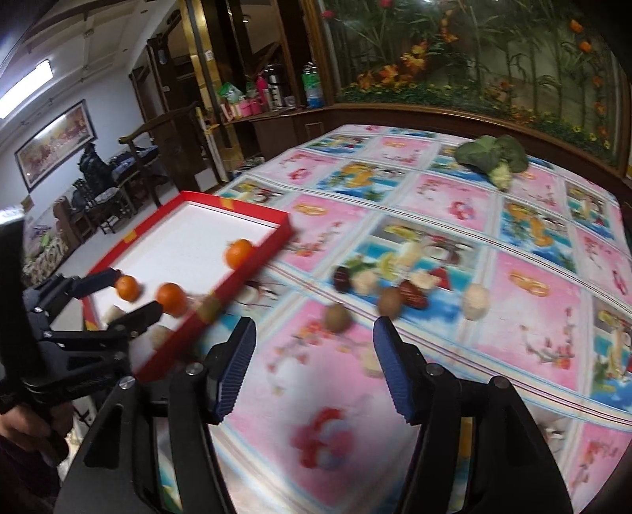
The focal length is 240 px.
lens-to-point at (114, 250) distance:
1.0 feet
line length the point at (249, 415) to the point at (129, 223):
11.5 feet
the point at (454, 320) depth estimate:
0.6 feet
spatial distance the point at (252, 138) to the point at (134, 170):
7.0 feet
deeper of the point at (249, 415) and the point at (134, 170):
the point at (134, 170)
